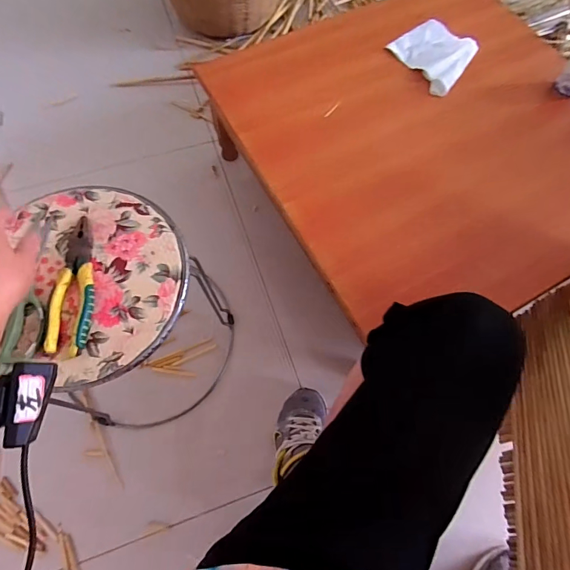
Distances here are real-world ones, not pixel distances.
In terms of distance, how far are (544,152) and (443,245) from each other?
0.981 feet

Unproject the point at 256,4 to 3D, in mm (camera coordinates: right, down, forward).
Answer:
(-77, -752, 1025)

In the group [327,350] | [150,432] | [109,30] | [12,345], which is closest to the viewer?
[12,345]

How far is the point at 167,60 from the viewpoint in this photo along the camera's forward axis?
1084 millimetres

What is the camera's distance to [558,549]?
0.453m

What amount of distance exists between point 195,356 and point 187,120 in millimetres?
620

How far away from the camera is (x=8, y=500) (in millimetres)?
689

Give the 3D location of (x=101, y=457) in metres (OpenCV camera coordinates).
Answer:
(-0.338, 0.319, 0.706)

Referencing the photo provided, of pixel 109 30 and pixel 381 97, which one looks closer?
pixel 381 97

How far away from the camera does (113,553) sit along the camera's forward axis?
26.20 inches

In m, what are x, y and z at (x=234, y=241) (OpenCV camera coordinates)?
(-0.118, -0.103, 0.896)

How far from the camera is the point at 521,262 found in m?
0.613

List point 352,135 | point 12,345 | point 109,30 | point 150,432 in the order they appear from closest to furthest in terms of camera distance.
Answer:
point 12,345
point 352,135
point 150,432
point 109,30

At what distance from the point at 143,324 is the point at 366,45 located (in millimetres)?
708

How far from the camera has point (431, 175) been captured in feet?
2.181

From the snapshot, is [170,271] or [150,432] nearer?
[170,271]

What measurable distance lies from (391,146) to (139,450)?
2.411ft

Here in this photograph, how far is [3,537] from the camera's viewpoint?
0.665 meters

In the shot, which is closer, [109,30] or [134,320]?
[134,320]

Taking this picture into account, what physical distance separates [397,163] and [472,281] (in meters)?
0.237

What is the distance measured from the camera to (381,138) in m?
0.682

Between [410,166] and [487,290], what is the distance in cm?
24.7

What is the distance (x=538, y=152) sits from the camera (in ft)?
2.302
